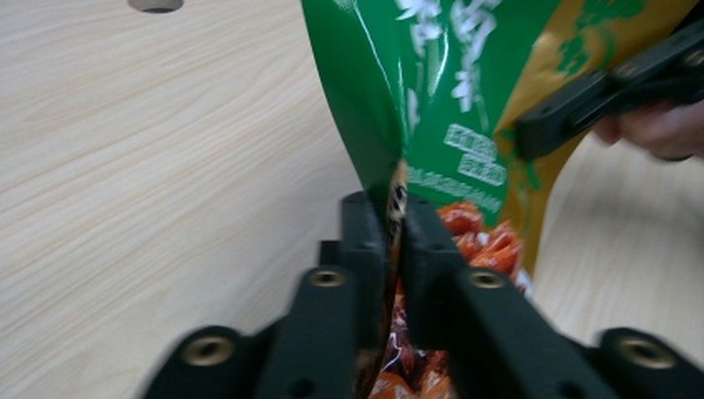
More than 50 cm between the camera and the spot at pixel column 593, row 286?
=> No
